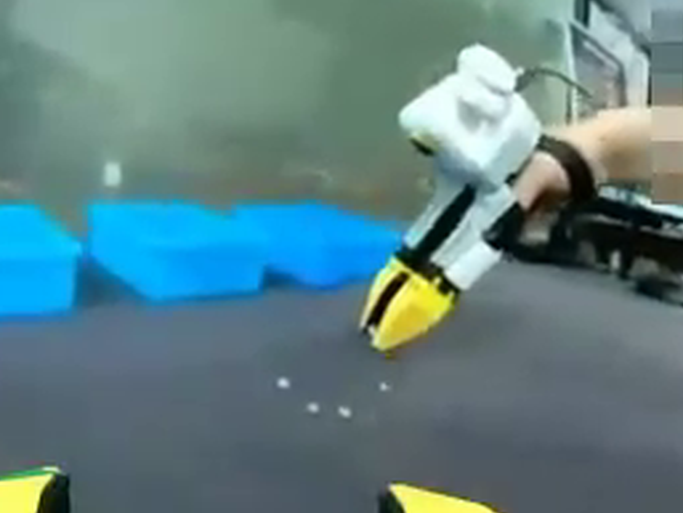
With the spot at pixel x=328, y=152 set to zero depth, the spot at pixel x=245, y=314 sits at -47.1 cm.
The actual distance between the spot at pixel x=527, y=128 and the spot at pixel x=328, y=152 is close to 58.1 cm.
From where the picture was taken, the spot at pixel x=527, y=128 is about 34.6 cm away.
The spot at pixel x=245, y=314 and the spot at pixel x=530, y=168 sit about 23.6 cm from each other.
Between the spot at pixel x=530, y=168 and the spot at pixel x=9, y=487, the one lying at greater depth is the spot at pixel x=530, y=168.
